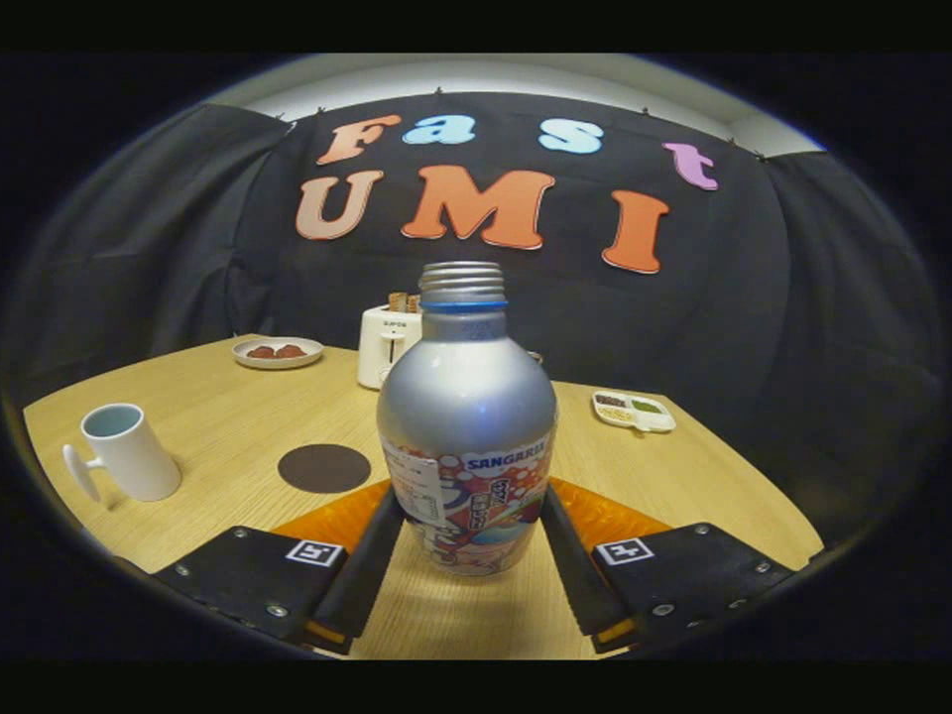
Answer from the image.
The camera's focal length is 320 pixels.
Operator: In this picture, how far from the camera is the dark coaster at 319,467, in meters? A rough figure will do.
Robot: 0.32 meters, roughly.
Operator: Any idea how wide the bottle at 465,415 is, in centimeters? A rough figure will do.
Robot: Maybe 6 centimeters.
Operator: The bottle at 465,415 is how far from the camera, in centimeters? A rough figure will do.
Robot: The depth is 9 centimeters.
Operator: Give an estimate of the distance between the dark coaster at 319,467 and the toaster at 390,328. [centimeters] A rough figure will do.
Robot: Estimated: 29 centimeters.
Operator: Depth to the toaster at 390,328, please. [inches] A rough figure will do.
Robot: 21 inches, roughly.
